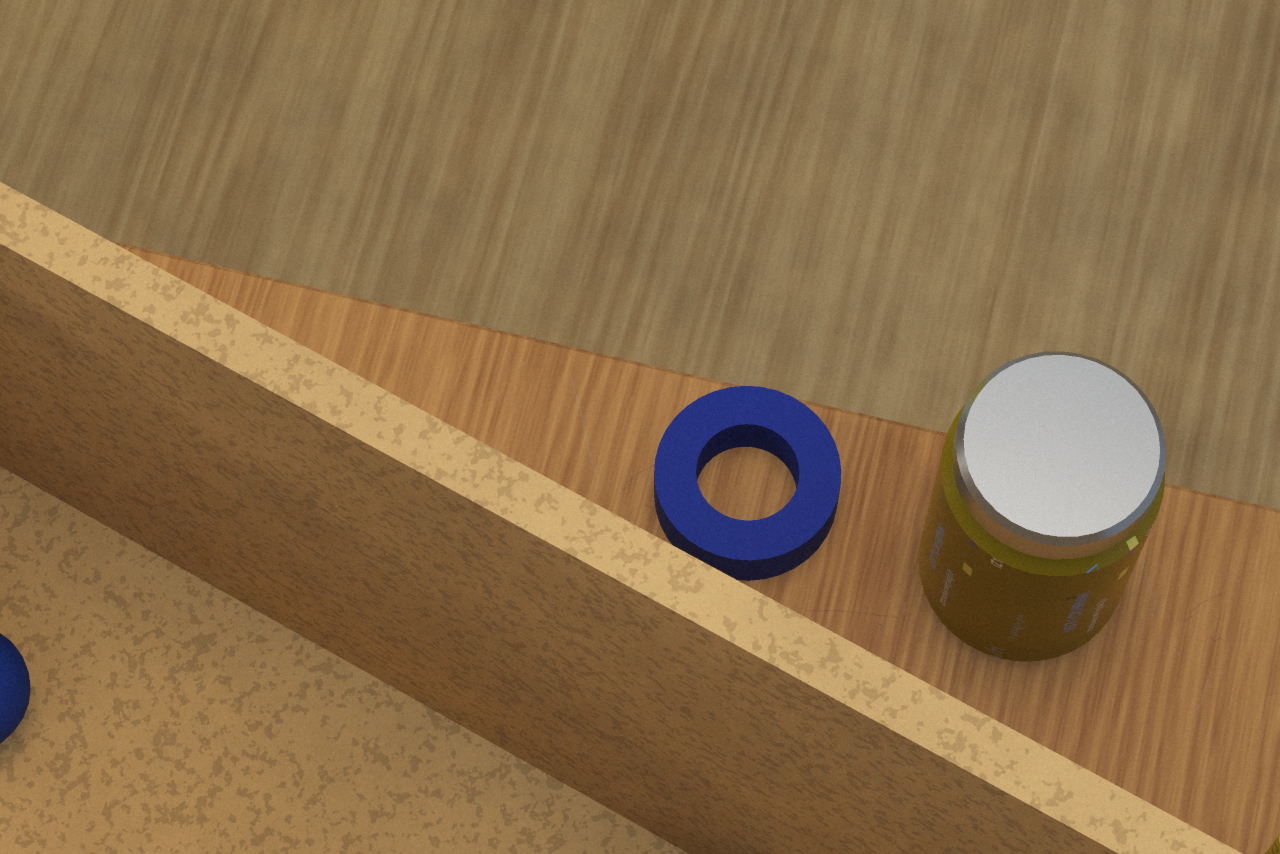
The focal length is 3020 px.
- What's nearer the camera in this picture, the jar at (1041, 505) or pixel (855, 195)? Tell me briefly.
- Of the jar at (1041, 505) and pixel (855, 195), the shallower in depth is the jar at (1041, 505).
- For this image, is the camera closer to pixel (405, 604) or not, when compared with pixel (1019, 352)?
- yes
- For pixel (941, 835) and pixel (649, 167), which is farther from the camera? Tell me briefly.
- Given pixel (941, 835) and pixel (649, 167), the farther one from the lens is pixel (649, 167).
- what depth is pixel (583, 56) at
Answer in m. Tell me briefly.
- Measured from the camera, pixel (583, 56) is 1.82 metres away.
